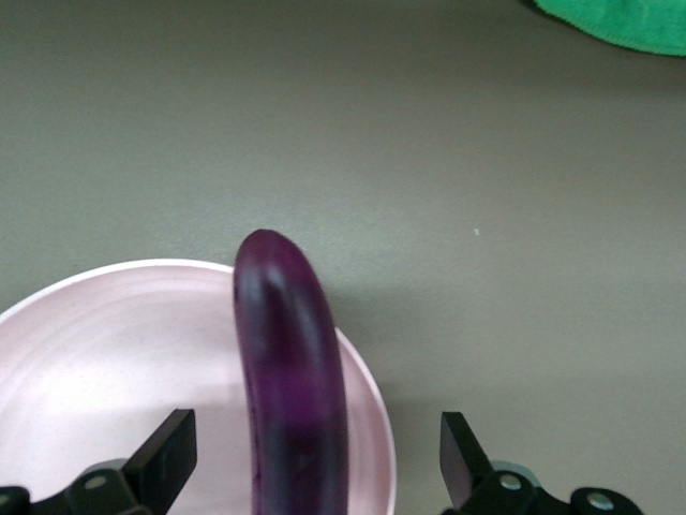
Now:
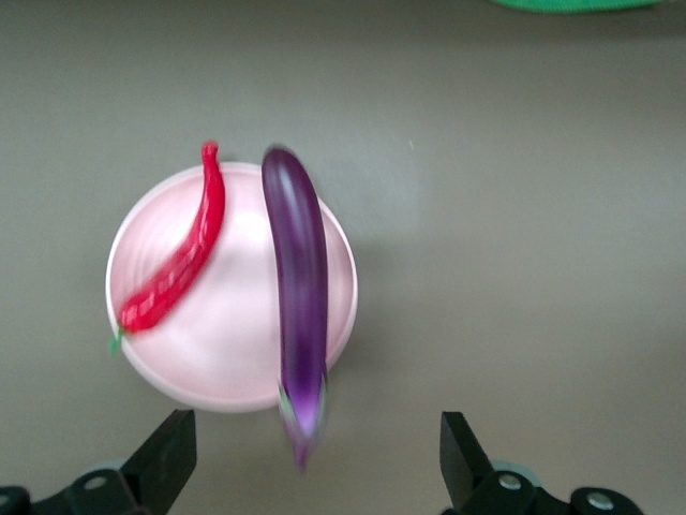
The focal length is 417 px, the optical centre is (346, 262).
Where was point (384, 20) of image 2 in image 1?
[439, 49]
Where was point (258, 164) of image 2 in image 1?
[232, 259]
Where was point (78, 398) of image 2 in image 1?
out of view
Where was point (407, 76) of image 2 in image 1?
[473, 130]
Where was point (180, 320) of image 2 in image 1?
out of view
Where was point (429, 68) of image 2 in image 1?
[503, 120]
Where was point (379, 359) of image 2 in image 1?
out of view
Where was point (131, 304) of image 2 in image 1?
out of view
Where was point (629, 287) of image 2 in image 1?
out of view
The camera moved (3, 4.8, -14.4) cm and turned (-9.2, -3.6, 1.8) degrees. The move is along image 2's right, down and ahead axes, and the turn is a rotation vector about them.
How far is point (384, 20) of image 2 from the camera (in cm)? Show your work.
Match in image 1: (439, 49)
Lens distortion: small
Without the rotation = (439, 49) rotated by (9.2, 3.6, -1.8) degrees = (470, -52)
Parallax in x = 470 - 384 = 86 px
Pixels from centre = 470 - 346 = 124 px
Depth = (focal length * move right - pixels from centre * move ahead) / parallax = (417 * 3 - 124 * (-14.4)) / 86 = (1251 - (-1785.6)) / 86 = 3036.6 / 86 = 35.3 cm
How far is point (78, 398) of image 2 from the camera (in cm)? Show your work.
Match in image 1: out of view, so can't triangulate
Estimated depth: about 34.9 cm
